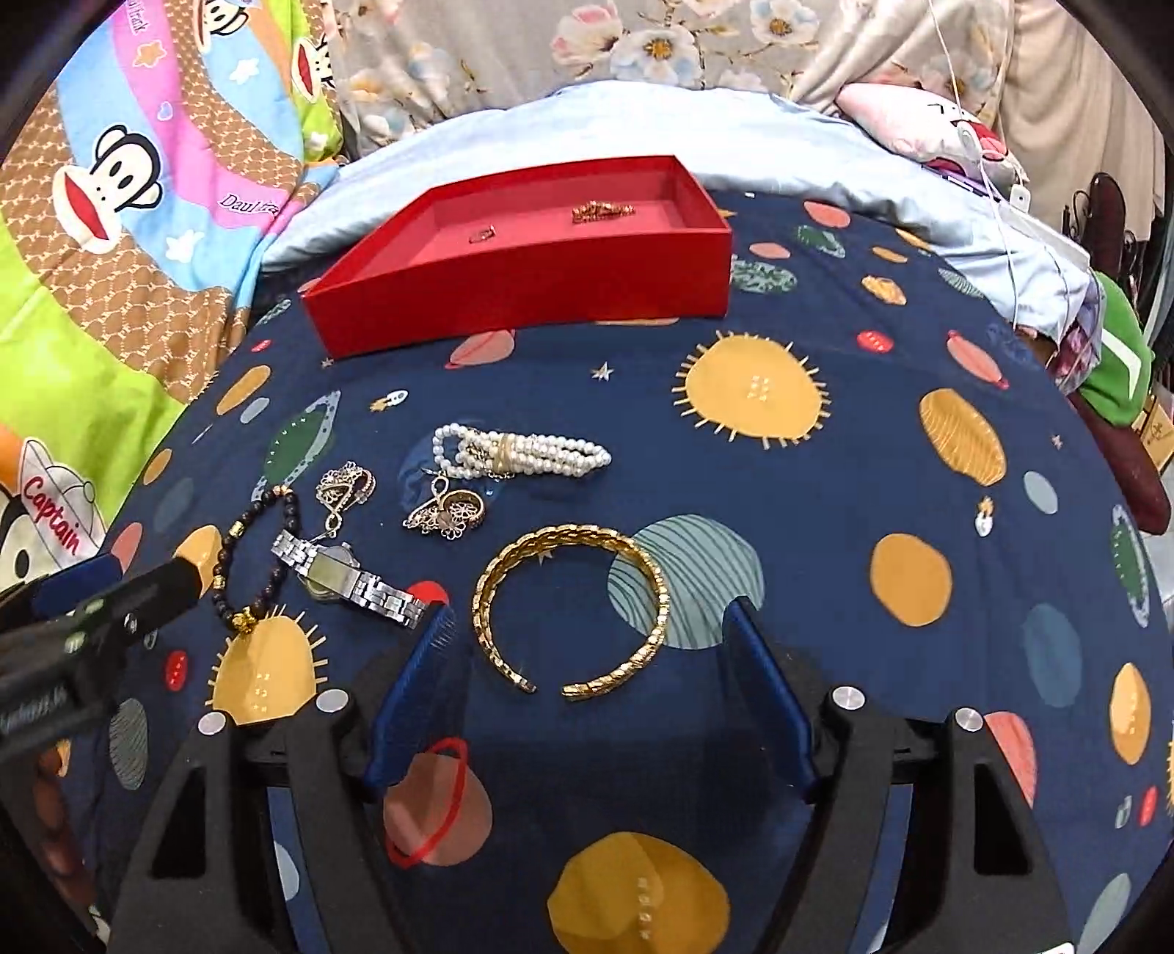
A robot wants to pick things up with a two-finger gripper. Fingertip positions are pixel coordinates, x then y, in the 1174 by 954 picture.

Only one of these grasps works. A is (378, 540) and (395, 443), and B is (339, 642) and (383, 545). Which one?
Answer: B

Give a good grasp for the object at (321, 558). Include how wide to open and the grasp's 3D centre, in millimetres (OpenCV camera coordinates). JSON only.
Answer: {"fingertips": [[324, 626], [369, 547]], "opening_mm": 35, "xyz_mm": [-88, 33, 145]}

